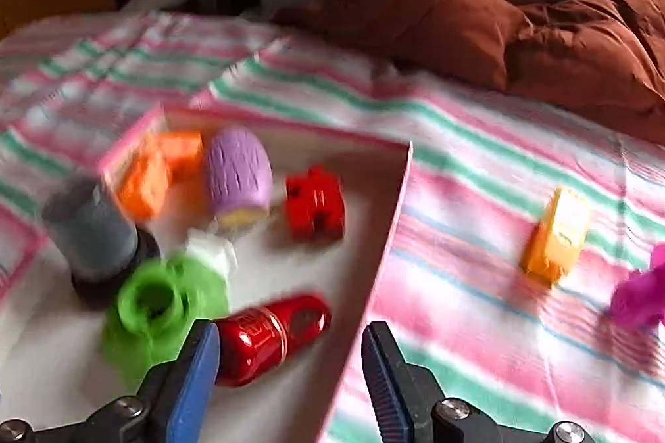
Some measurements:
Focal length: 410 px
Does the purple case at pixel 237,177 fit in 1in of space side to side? No.
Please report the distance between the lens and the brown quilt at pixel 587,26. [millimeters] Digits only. 273
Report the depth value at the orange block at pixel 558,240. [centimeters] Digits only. 18.2
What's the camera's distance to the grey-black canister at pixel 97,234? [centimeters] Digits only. 18.0
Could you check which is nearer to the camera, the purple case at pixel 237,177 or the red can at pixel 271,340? red can
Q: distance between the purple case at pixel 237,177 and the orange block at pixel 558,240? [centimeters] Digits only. 18.2
